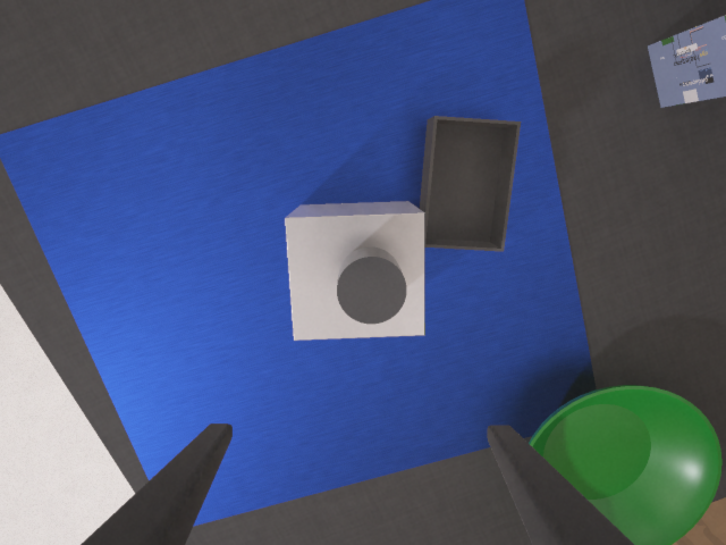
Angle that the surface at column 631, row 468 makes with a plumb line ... 90 deg
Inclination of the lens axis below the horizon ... 77 deg
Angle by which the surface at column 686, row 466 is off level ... 46 deg
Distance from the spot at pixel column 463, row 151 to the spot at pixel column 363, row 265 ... 13.8 cm
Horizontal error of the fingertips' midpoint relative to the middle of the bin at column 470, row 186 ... 8.9 cm
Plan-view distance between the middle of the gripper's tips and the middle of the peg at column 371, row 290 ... 0.8 cm
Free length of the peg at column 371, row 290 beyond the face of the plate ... 2.7 cm
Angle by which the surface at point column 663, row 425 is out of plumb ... 50 deg
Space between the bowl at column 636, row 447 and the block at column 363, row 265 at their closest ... 12.5 cm
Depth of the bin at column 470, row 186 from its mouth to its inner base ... 2.7 cm
